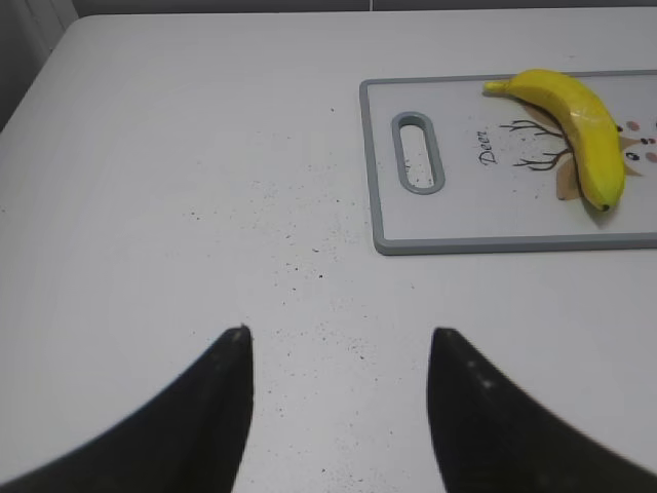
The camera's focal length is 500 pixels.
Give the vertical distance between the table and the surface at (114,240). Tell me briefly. Its height is 0in.
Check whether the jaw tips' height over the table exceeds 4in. yep
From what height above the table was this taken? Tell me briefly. It's 13in up.
